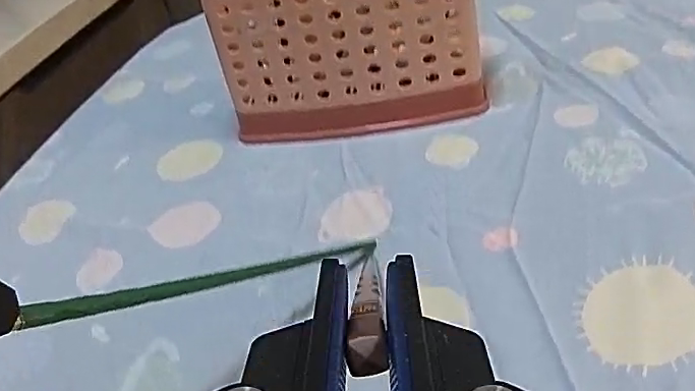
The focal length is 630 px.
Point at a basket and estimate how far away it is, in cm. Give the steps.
Position in the image: (340, 25)
Endpoints: (214, 44), (475, 1)
Size in the image = √((475 - 214)² + (44 - 1)²) = 265 px
Physical size ≈ 17.9 cm
Depth = focal length × physical size / size in the image = 630 × 17.9 / 265 = 42.6 cm
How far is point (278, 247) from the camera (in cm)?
35.0
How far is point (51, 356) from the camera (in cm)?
29.8
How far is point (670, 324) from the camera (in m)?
0.250
